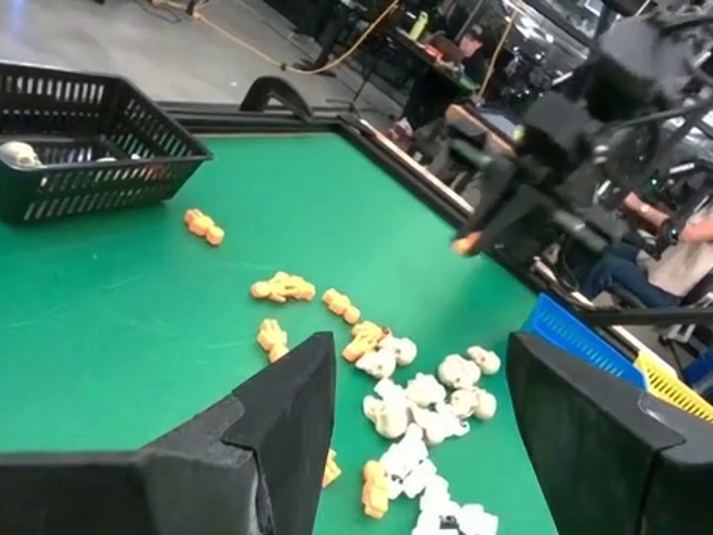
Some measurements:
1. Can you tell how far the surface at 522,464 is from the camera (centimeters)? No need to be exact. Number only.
38
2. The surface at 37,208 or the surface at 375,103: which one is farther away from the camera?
surface at 375,103
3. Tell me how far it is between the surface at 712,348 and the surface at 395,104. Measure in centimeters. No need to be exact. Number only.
238
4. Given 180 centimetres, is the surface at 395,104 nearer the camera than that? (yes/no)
No
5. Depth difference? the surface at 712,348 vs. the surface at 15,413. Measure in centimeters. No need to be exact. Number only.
242
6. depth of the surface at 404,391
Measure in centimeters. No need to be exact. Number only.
35
